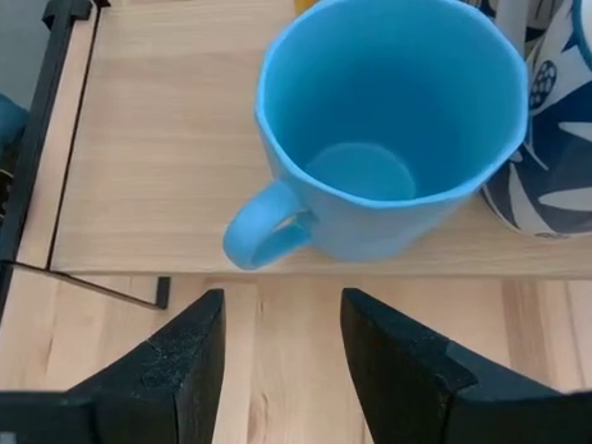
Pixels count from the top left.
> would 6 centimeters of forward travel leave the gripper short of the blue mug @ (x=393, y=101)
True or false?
true
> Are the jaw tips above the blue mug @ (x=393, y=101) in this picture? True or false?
false
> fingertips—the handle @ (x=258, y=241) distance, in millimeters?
around 47 millimeters
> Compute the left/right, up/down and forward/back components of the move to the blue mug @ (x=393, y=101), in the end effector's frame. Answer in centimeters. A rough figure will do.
right by 6 centimeters, then up by 4 centimeters, then forward by 12 centimeters
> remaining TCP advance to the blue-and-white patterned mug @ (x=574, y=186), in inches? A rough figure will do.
around 2 inches
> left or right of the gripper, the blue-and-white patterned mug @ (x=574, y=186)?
right
